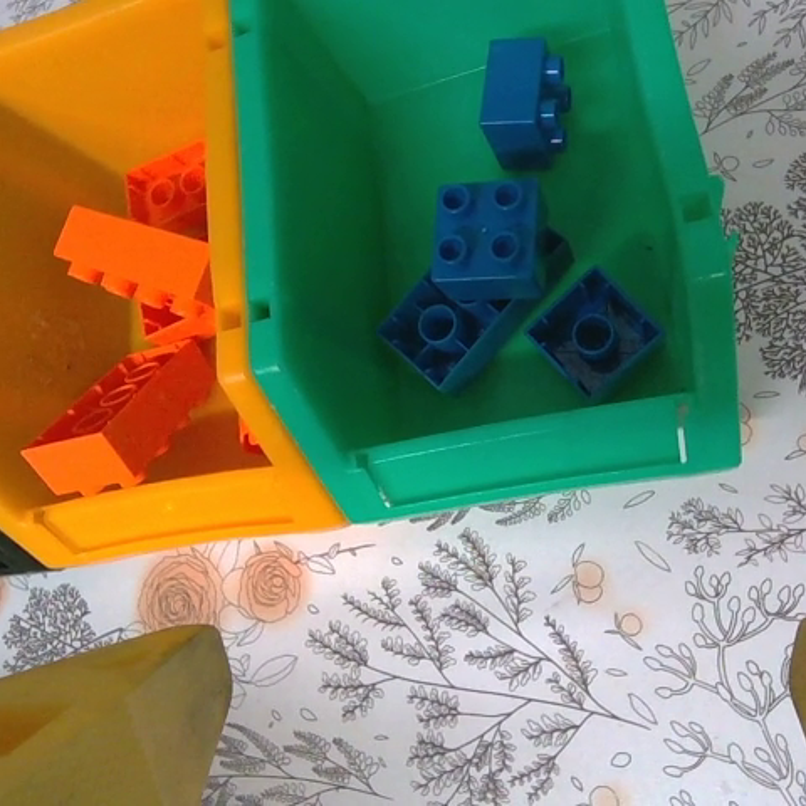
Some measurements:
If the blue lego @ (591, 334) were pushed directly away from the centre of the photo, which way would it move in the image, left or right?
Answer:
right
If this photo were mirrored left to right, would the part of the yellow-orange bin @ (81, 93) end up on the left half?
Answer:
no
